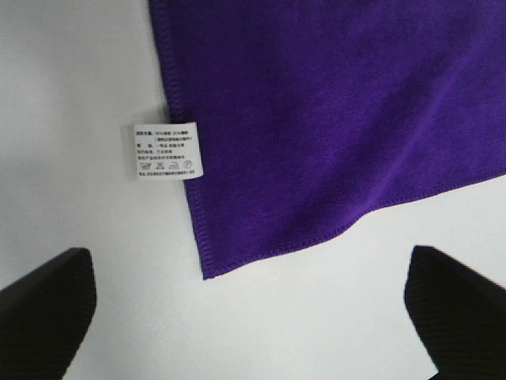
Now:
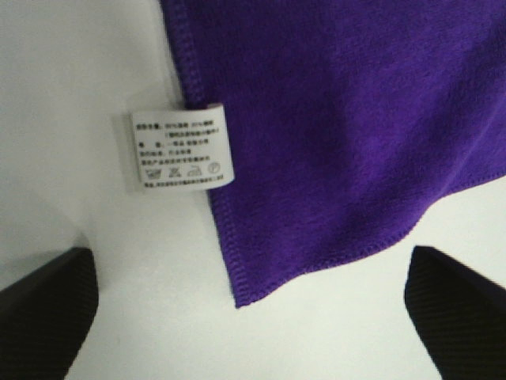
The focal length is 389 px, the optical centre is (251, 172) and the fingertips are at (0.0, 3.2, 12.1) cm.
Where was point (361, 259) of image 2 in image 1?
[304, 249]
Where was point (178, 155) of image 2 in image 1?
[163, 153]
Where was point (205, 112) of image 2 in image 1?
[183, 125]
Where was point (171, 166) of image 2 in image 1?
[158, 161]
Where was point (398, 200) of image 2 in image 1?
[332, 204]
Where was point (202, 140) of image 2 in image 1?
[180, 144]
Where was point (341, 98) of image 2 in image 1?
[284, 125]
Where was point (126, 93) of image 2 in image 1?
[131, 111]
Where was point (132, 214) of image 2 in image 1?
[129, 196]
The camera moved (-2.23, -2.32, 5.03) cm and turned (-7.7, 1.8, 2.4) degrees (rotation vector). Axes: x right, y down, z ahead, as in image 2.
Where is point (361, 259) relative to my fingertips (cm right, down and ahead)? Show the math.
In image 1: (304, 249)
Lens distortion: small
With the camera's turn undone = (304, 249) rotated by (7.7, -1.8, -2.4) degrees = (293, 194)
Disparity in x = 293 - 361 = -68 px
Pixels from centre = 293 - 251 = 42 px
Depth = (focal length * move right - pixels from centre * move ahead) / disparity = (389 * (-2.23) - 42 * 5.03) / (-68) = (-867.47 - 211.26) / (-68) = -1078.73 / (-68) = 15.9 cm
Right of the camera = (x - centre x) * depth / focal length = (361 - 251) * 15.9 / 389 = 4.5 cm
Down from the camera = (y - centre y) * depth / focal length = (259 - 172) * 15.9 / 389 = 3.6 cm
From the fingertips = (right, down, depth) - fingertips = (4.5, 3.6, 15.9) - (0.0, 3.2, 12.1) = (4.5, 0.4, 3.8) cm
Would the fingertips close on that exact spot? no
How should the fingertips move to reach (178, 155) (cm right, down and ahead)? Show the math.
In image 1: (163, 153)
Lens distortion: small
With the camera's turn undone = (163, 153) rotated by (7.7, -1.8, -2.4) degrees = (147, 104)
Disparity in y = 104 - 155 = -51 px
Pixels from centre = 104 - 172 = -68 px
Depth = (focal length * move down - pixels from centre * move ahead) / disparity = (389 * (-2.32) - (-68) * 5.03) / (-51) = (-902.48 - (-342.04)) / (-51) = -560.44 / (-51) = 11.0 cm
Right of the camera = (x - centre x) * depth / focal length = (178 - 251) * 11.0 / 389 = -2.1 cm
Down from the camera = (y - centre y) * depth / focal length = (155 - 172) * 11.0 / 389 = -0.5 cm
From the fingertips = (right, down, depth) - fingertips = (-2.1, -0.5, 11.0) - (0.0, 3.2, 12.1) = (-2.1, -3.7, -1.1) cm
Would the fingertips close on that exact spot? no
